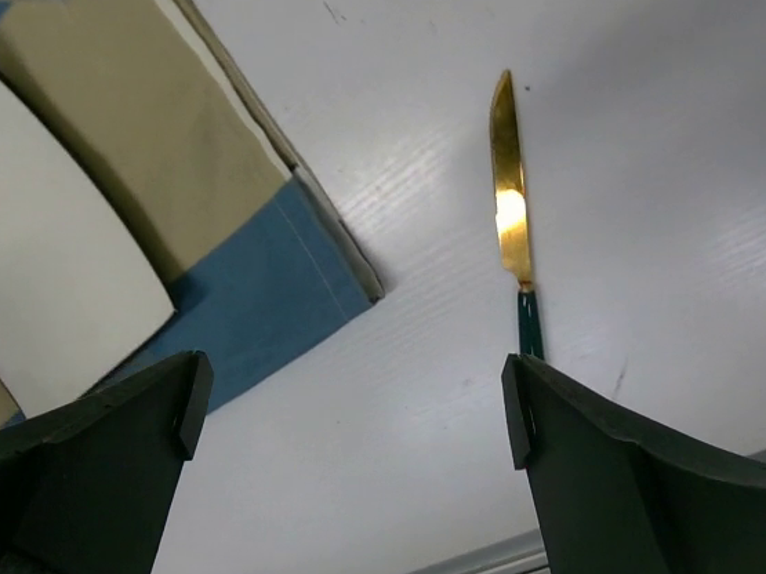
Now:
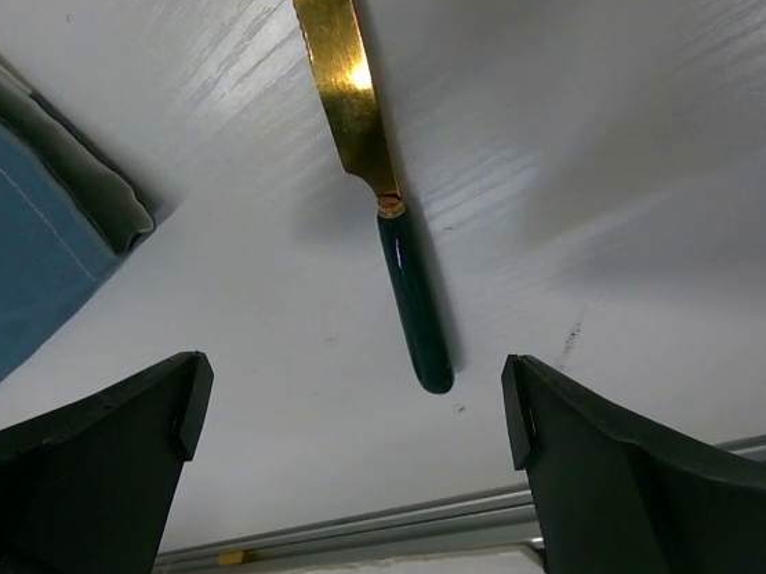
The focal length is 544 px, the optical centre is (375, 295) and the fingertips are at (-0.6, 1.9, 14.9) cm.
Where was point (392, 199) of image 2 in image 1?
[527, 283]
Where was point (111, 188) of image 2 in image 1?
[364, 270]
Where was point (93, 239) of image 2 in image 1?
[360, 294]
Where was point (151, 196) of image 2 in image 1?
[383, 277]
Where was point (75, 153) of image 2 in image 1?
[352, 250]
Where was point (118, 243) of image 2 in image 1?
[370, 298]
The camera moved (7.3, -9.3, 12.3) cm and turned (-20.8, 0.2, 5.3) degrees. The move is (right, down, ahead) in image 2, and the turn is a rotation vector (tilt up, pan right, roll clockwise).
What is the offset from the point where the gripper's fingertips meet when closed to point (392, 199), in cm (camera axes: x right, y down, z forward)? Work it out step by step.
Match in image 1: (527, 283)
Lens distortion: small
Corrected for the turn = (527, 283) rotated by (20.8, -0.2, -5.3) degrees = (526, 59)
Disparity in y = 59 - 199 = -140 px
Pixels from centre = 59 - 295 = -236 px
Depth = (focal length · move down - pixels from centre · move ahead) / disparity = (544 · (-9.3) - (-236) · 12.3) / (-140) = (-5059.2 - (-2902.8)) / (-140) = -2156.4 / (-140) = 15.4 cm
Right of the camera = (x - centre x) · depth / focal length = (392 - 375) · 15.4 / 544 = 0.5 cm
Down from the camera = (y - centre y) · depth / focal length = (199 - 295) · 15.4 / 544 = -2.7 cm
Offset = (right, down, depth) - fingertips = (0.5, -2.7, 15.4) - (-0.6, 1.9, 14.9) = (1.1, -4.6, 0.5) cm
Between the fingers? no
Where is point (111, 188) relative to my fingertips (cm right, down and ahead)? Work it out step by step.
Match in image 1: (364, 270)
Lens distortion: small
Corrected for the turn = (364, 270) rotated by (20.8, -0.2, -5.3) degrees = (349, 61)
Disparity in x = 349 - 111 = 238 px
Pixels from centre = 349 - 375 = -26 px
Depth = (focal length · move right - pixels from centre · move ahead) / disparity = (544 · 7.3 - (-26) · 12.3) / 238 = (3971.2 - (-319.8)) / 238 = 4291 / 238 = 18.0 cm
Right of the camera = (x - centre x) · depth / focal length = (111 - 375) · 18.0 / 544 = -8.7 cm
Down from the camera = (y - centre y) · depth / focal length = (188 - 295) · 18.0 / 544 = -3.5 cm
Offset = (right, down, depth) - fingertips = (-8.7, -3.5, 18.0) - (-0.6, 1.9, 14.9) = (-8.1, -5.4, 3.1) cm
Between the fingers? no
